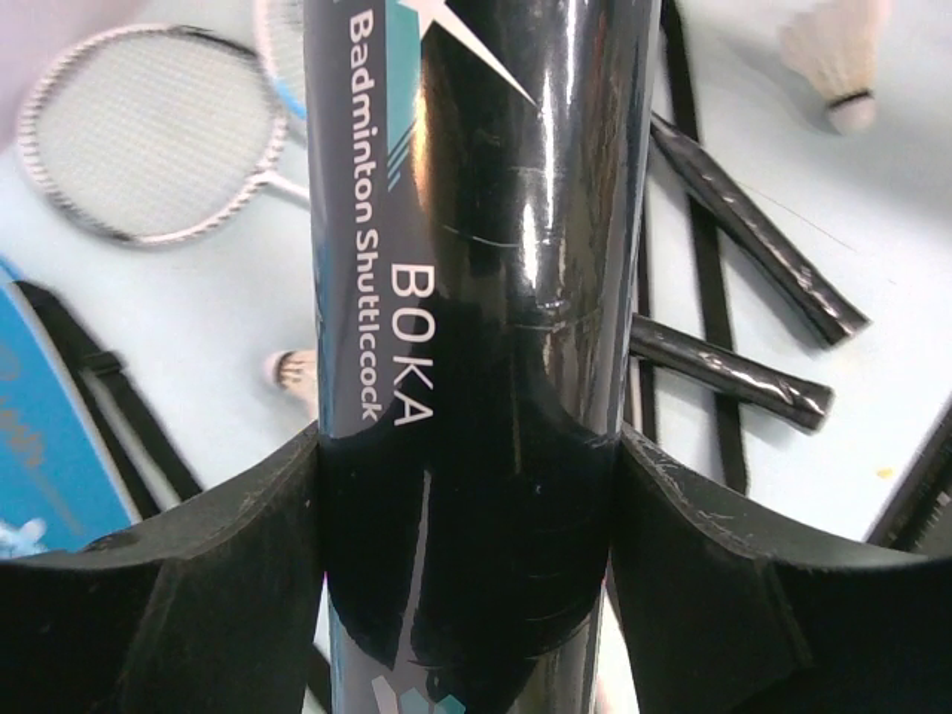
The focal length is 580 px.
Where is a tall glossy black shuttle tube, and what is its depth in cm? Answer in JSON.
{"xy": [478, 127], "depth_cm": 8.9}
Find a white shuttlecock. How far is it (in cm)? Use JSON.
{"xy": [827, 43], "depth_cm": 38.8}
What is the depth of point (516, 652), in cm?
11.0
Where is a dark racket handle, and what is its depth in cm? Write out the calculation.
Pixel: (824, 308)
Opposite edges: (737, 242), (766, 214)
Size in pixels = sqrt((766 - 737)^2 + (242 - 214)^2) = 40 px
True size: about 2.5 cm
Distance = focal length * true size / size in pixels = 580 * 2.5 / 40 = 36.2 cm
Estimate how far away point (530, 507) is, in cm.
10.4
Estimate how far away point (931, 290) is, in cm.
37.7
